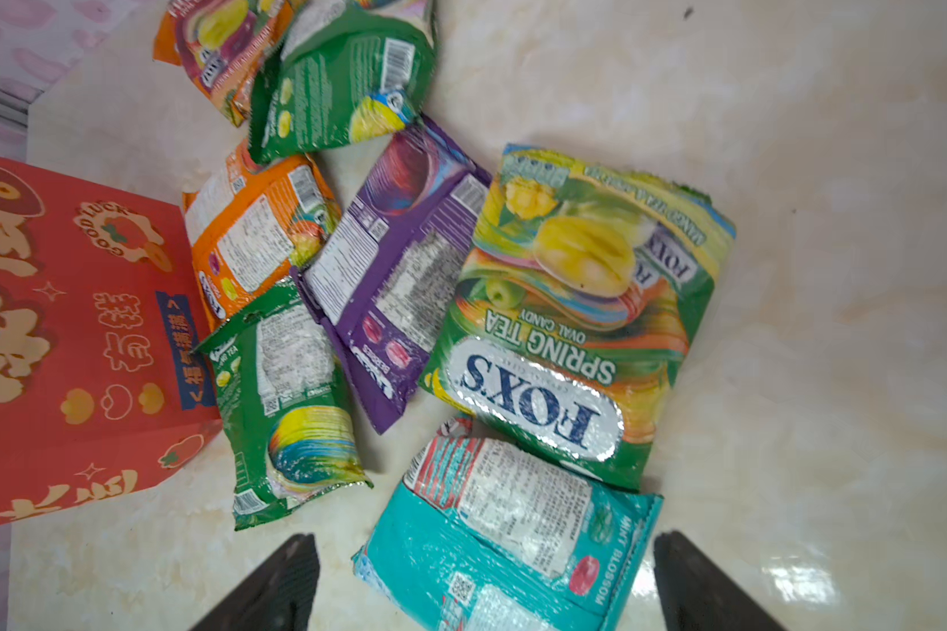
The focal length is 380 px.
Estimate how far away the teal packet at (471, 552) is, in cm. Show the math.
Real size: about 13.4 cm
Edges: (379, 519), (623, 607)
Size in pixels = sqrt((623 - 379)^2 + (607 - 519)^2) = 259 px
Distance = focal length * real size / size in pixels = 380 * 13.4 / 259 = 19.7 cm
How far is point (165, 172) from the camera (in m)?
0.41
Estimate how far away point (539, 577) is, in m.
0.18
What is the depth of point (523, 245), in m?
0.20
